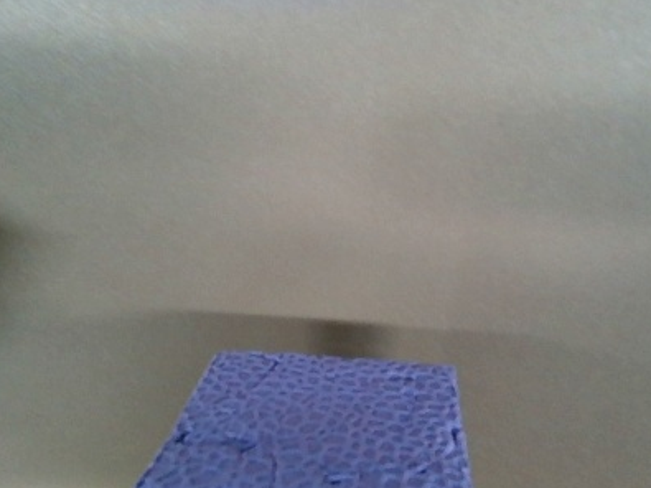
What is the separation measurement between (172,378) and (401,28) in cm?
12.9

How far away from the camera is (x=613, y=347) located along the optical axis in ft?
0.637

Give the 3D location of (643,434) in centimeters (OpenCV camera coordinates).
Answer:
(10.6, 6.3, 20.2)

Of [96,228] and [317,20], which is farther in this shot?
[96,228]

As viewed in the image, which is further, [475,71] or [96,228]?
[96,228]

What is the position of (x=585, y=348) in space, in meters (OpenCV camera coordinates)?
(0.082, 0.033, 0.195)

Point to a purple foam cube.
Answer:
(307,469)

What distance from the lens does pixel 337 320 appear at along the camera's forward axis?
0.654ft

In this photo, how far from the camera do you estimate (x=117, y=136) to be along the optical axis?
0.623 feet

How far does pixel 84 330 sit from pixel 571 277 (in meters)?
0.154

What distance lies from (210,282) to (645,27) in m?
0.143

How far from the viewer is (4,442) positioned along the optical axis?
0.222 m

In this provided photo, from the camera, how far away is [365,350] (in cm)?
20.1

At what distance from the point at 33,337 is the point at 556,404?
0.171 meters

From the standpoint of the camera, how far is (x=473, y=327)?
19.6 centimetres

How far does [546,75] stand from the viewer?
0.175 m

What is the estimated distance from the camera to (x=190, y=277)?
20.0 centimetres

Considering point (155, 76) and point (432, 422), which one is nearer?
point (432, 422)
